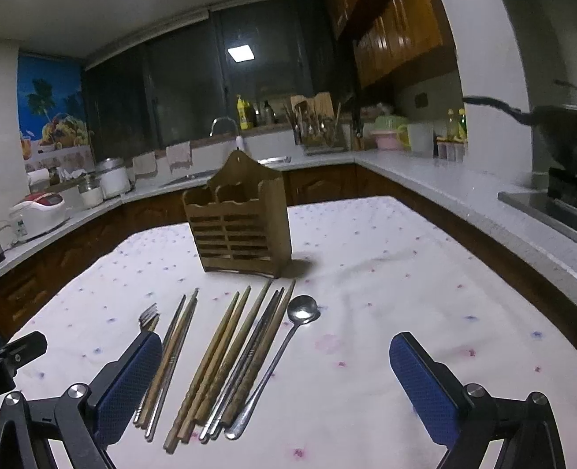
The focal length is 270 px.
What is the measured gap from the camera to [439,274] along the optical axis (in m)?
0.319

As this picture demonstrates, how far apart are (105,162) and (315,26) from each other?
77.08 inches

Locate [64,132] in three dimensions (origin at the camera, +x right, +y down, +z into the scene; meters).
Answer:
(-1.854, -0.908, 1.584)

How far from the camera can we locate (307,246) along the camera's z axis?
47.8 centimetres

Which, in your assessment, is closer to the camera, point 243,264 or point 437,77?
point 243,264

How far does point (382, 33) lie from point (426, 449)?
1.651 metres

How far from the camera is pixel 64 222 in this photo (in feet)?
3.656

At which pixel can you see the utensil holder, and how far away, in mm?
(240,234), 385 mm

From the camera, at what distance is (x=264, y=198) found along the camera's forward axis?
355 millimetres

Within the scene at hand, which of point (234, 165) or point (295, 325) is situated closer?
point (295, 325)

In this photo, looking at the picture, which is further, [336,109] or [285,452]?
[336,109]

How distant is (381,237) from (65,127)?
2.507 m

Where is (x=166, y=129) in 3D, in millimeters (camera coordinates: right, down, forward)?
(-1016, -908, 2025)

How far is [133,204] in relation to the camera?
148.5 cm

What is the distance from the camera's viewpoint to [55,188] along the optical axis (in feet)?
4.530

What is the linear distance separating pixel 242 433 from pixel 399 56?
1467mm

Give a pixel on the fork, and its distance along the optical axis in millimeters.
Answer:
[148,314], 333 millimeters

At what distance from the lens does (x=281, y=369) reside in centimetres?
22.3

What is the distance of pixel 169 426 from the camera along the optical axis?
16.6 cm
